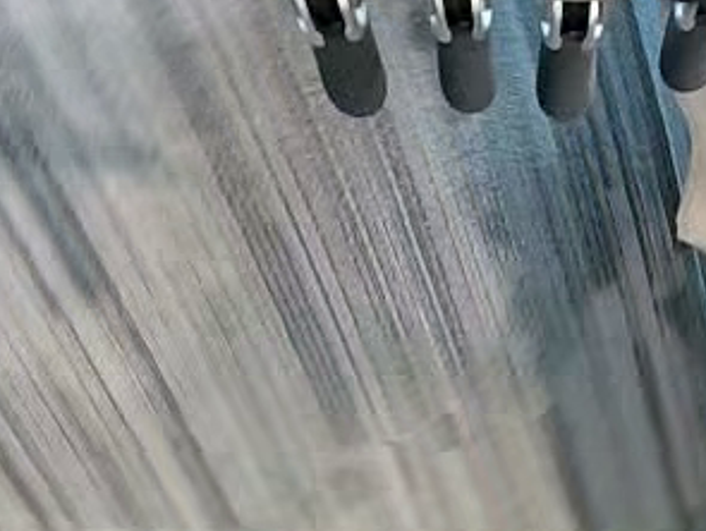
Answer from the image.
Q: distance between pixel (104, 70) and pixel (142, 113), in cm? 3.8 cm
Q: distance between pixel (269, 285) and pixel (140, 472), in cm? 17.2 cm
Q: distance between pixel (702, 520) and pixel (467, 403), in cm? 36.9 cm
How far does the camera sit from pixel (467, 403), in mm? 681 mm
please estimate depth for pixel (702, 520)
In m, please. 0.814 m
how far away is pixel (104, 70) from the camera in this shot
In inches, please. 21.4 in
